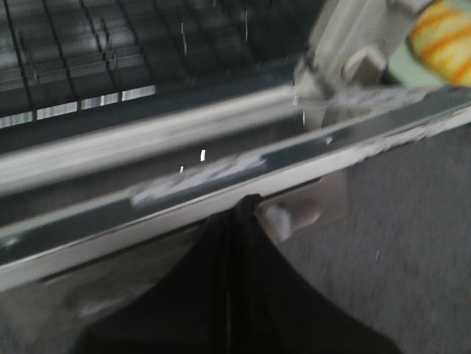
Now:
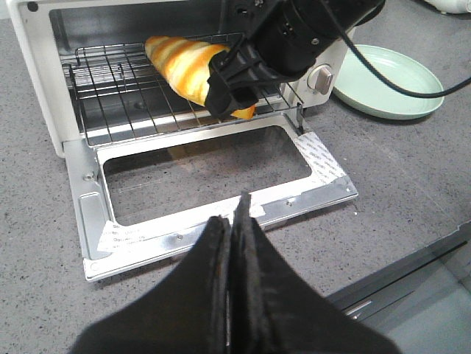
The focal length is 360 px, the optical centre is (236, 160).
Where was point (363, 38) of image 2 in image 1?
out of view
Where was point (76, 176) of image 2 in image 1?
out of view
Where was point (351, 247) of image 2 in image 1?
out of view
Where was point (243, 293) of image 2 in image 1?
on the gripper
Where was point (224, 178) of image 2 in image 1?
hidden
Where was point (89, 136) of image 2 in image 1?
out of view
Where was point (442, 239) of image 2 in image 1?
out of view
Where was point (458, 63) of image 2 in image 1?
out of view
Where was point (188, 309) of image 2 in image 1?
on the gripper
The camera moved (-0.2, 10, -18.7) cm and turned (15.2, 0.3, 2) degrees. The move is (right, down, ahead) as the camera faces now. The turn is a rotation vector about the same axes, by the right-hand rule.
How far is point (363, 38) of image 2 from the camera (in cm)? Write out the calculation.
Match in image 1: out of view, so can't triangulate
Depth by eye ~ 73.7 cm
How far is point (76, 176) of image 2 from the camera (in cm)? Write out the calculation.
Match in image 1: out of view, so can't triangulate
Depth by eye ~ 36.2 cm
